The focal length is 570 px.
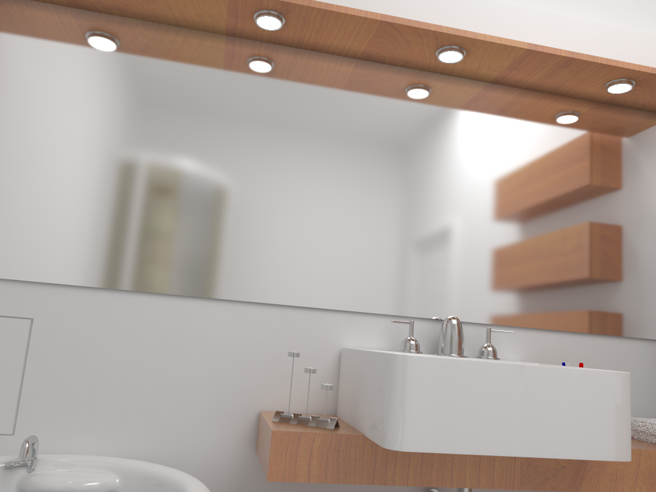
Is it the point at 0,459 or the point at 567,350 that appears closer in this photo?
the point at 0,459

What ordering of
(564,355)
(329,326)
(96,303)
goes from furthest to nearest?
1. (564,355)
2. (329,326)
3. (96,303)

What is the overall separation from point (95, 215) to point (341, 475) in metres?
1.05

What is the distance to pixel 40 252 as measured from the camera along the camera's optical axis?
1.70m

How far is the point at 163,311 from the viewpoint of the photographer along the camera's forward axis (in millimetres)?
1757

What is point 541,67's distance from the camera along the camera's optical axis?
196cm

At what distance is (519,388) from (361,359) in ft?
1.40

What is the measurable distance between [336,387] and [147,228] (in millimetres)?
783

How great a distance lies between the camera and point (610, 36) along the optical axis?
208cm

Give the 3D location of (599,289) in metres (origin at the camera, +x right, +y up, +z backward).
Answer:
(0.99, -0.16, -2.07)

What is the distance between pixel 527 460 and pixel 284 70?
1.43m

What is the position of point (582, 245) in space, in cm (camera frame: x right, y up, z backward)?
(93, 0, -208)

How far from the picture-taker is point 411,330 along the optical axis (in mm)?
1829

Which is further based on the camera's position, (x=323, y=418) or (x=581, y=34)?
(x=581, y=34)

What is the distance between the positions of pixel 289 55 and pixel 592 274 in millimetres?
1342

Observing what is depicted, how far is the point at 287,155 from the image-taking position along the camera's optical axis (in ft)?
6.24

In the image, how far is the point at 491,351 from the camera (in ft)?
6.08

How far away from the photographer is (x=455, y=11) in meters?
1.97

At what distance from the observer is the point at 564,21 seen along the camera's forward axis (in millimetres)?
2052

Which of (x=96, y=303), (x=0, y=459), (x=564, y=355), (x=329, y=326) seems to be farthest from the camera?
(x=564, y=355)

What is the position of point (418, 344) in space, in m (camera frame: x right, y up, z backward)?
(0.29, -0.32, -1.81)

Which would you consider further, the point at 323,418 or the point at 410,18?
the point at 410,18

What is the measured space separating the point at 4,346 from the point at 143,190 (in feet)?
1.99
